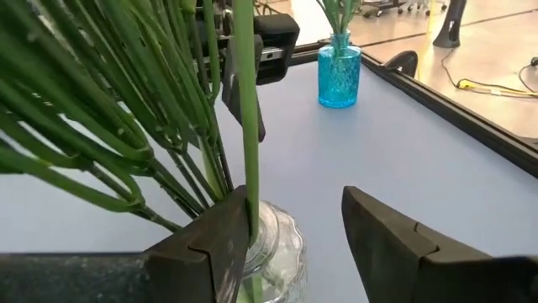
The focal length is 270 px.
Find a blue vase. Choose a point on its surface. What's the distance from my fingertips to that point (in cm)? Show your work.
Where the fingertips would meet: pixel (300, 198), depth: about 10.9 cm
Blue vase: pixel (339, 55), depth: about 39.0 cm
Ahead = object depth - fingertip depth = 39.0 - 10.9 = 28.1 cm
Right of the fingertips: about 8.4 cm
Down from the fingertips: about -15.8 cm
Total distance = sqrt(ahead^2 + right^2 + down^2) = sqrt(28.1^2 + 8.4^2 + (-15.8)^2) = 33.3 cm
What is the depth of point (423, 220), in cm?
26.3
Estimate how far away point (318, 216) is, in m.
0.277
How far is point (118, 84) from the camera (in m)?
0.075
